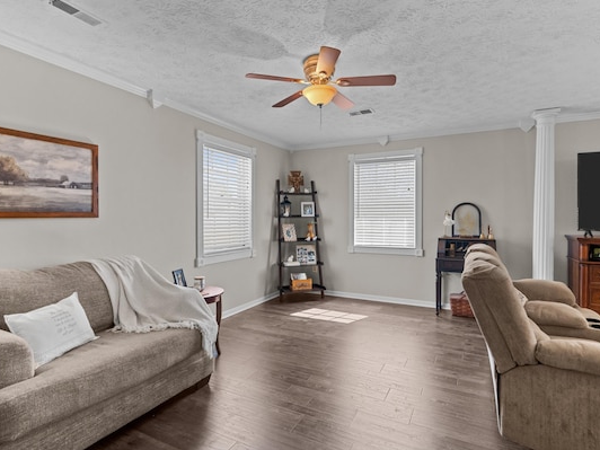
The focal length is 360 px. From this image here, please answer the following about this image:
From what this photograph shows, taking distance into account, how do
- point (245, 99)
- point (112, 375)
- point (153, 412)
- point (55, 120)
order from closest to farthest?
point (112, 375), point (153, 412), point (55, 120), point (245, 99)

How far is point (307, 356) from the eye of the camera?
10.8 feet

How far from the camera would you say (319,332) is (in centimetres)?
401

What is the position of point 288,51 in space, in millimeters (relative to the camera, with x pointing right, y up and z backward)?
(-86, 1290, -2633)

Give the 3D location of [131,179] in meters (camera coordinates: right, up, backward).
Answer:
(-1.63, 0.44, -3.48)

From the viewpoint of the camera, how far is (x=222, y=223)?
469cm

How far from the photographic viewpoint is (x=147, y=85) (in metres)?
3.41

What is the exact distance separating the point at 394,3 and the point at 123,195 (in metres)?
2.78

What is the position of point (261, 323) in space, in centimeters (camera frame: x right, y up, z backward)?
(-47, -120, -437)

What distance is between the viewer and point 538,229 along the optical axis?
4113 millimetres

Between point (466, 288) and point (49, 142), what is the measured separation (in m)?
3.15

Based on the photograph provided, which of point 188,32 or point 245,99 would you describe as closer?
point 188,32

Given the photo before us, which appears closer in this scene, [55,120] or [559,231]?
[55,120]

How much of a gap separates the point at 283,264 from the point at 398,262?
178 cm

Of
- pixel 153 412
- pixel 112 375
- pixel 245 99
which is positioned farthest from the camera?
pixel 245 99

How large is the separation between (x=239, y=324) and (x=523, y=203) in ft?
12.9

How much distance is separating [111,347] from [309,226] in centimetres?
395

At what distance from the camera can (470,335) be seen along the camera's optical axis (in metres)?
3.86

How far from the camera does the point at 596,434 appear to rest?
1.66 m

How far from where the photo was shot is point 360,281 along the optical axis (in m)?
5.67

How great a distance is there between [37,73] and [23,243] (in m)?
1.29

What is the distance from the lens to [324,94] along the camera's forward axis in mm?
2604

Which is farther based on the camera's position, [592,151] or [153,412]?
[592,151]
